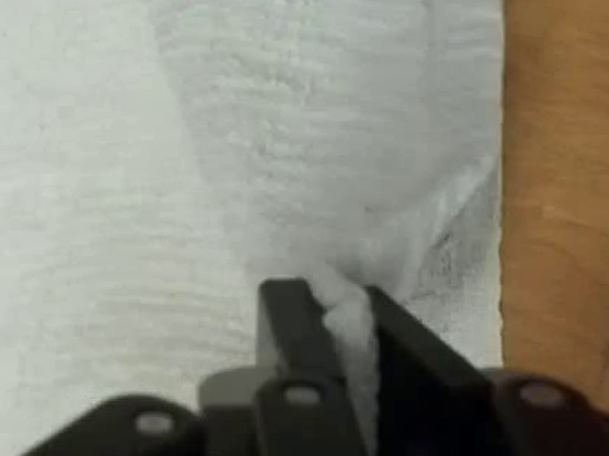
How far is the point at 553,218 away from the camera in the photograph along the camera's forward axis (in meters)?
0.30

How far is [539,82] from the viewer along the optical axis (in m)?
0.30

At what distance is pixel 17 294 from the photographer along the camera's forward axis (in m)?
0.28

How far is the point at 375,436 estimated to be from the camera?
15.5 cm

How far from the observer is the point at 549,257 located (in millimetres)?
304

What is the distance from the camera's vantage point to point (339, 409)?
0.13 meters

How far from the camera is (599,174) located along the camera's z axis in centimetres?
29.9

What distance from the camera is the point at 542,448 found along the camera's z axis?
0.12m

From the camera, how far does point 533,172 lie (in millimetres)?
301
